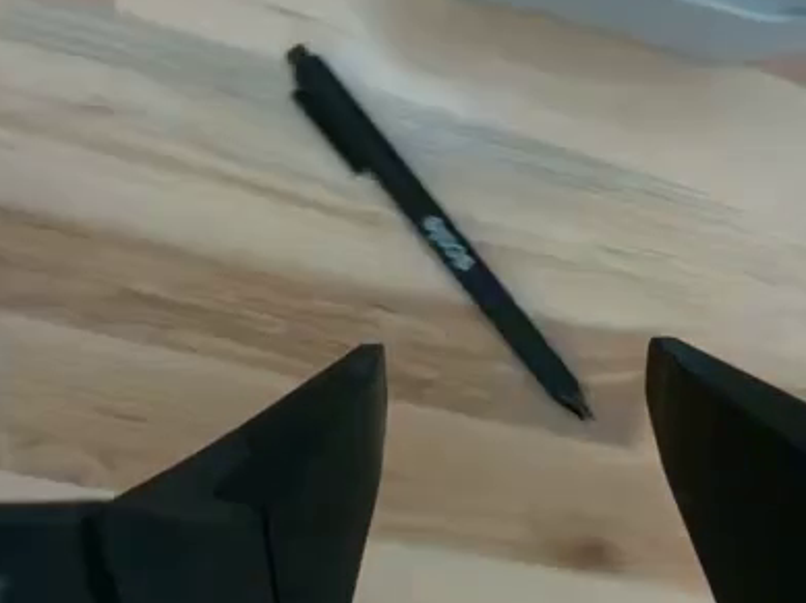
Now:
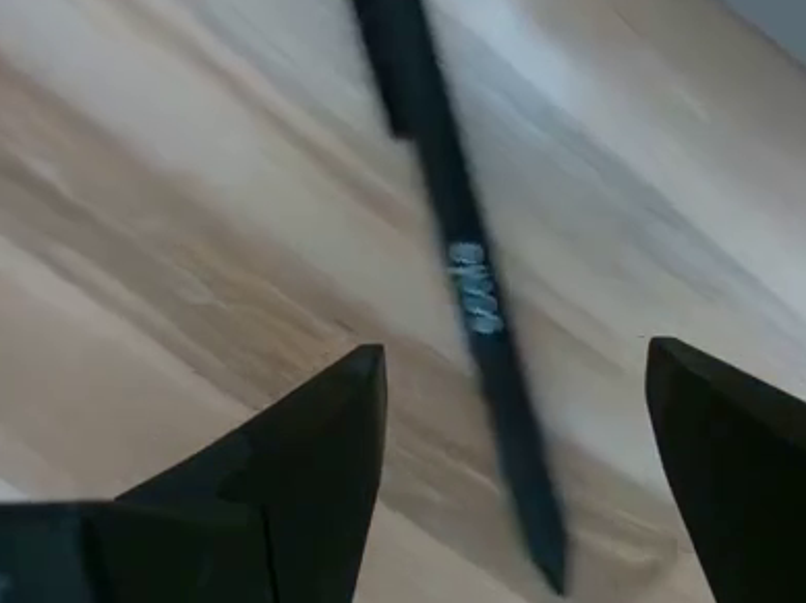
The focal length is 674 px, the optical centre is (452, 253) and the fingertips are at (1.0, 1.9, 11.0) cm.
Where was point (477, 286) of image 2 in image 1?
[448, 242]
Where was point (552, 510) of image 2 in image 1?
[565, 372]
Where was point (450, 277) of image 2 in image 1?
[429, 244]
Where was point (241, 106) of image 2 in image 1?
[257, 195]
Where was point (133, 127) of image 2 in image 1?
[197, 237]
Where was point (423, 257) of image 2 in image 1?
[412, 241]
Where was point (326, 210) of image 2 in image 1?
[337, 238]
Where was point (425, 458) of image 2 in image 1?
[458, 370]
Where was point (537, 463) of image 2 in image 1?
[542, 345]
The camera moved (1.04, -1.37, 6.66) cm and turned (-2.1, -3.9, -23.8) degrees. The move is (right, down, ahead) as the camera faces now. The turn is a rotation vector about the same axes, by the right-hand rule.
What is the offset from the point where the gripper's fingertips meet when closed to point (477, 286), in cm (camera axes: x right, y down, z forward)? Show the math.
In image 1: (448, 242)
Lens distortion: small
With the camera's turn undone = (448, 242) rotated by (2.1, 3.9, 23.8) degrees = (503, 227)
Parallax in y = 227 − 286 = -59 px
Pixels from centre = 227 − 253 = -26 px
Depth = (focal length × move down − pixels from centre × move ahead) ÷ parallax = (674 × (-1.37) − (-26) × 6.66) ÷ (-59) = (-923.38 − (-173.16)) ÷ (-59) = -750.22 ÷ (-59) = 12.7 cm
Right of the camera = (x − centre x) × depth ÷ focal length = (477 − 452) × 12.7 ÷ 674 = 0.5 cm
Down from the camera = (y − centre y) × depth ÷ focal length = (286 − 253) × 12.7 ÷ 674 = 0.6 cm
Offset = (right, down, depth) − fingertips = (0.5, 0.6, 12.7) − (1.0, 1.9, 11.0) = (-0.5, -1.3, 1.7) cm
If I closed now, would that point be between the fingertips? no
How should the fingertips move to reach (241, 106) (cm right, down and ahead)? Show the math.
In image 1: (257, 195)
Lens distortion: small
With the camera's turn undone = (257, 195) rotated by (2.1, 3.9, 23.8) degrees = (348, 108)
Parallax in x = 348 − 241 = 107 px
Pixels from centre = 348 − 452 = -104 px
Depth = (focal length × move right − pixels from centre × move ahead) ÷ parallax = (674 × 1.04 − (-104) × 6.66) ÷ 107 = (700.96 − (-692.64)) ÷ 107 = 1393.6 ÷ 107 = 13.0 cm
Right of the camera = (x − centre x) × depth ÷ focal length = (241 − 452) × 13.0 ÷ 674 = -4.1 cm
Down from the camera = (y − centre y) × depth ÷ focal length = (106 − 253) × 13.0 ÷ 674 = -2.8 cm
Offset = (right, down, depth) − fingertips = (-4.1, -2.8, 13.0) − (1.0, 1.9, 11.0) = (-5.1, -4.7, 2.0) cm
If I closed now, would that point be between the fingertips? no
